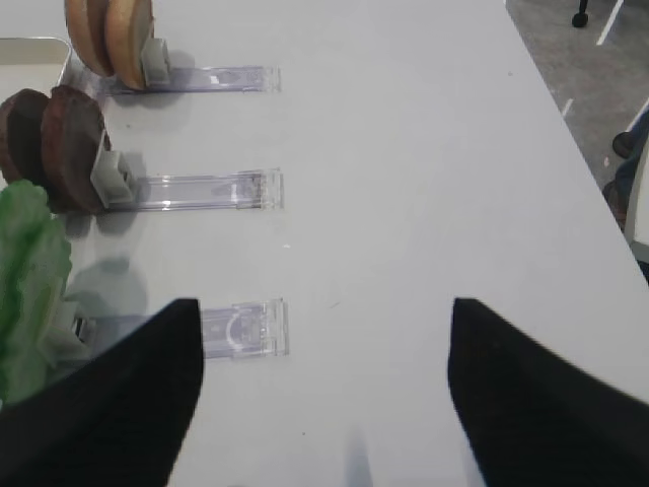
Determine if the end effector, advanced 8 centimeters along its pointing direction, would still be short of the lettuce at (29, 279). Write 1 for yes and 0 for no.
1
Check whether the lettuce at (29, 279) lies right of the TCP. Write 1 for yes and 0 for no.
0
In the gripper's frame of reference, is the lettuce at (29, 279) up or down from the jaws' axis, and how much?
down: 4.1 centimeters
